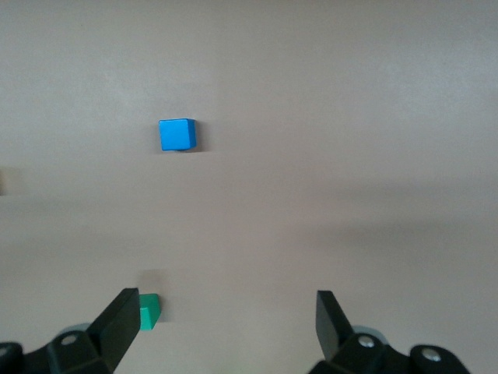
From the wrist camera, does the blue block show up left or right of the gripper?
Left.
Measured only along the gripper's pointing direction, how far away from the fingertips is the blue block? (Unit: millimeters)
~342 mm.
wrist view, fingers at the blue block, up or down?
Up.
